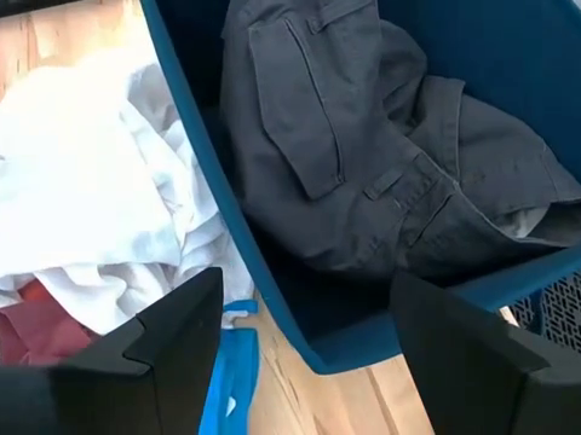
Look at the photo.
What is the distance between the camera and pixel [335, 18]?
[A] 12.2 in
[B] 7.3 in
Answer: [A] 12.2 in
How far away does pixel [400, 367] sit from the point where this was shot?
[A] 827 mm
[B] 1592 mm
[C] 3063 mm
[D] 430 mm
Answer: [D] 430 mm
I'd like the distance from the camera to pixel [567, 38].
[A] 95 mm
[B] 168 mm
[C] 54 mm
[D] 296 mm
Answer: [D] 296 mm
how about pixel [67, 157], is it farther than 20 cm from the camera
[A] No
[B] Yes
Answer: [B] Yes
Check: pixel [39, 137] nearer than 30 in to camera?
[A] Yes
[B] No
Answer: [A] Yes
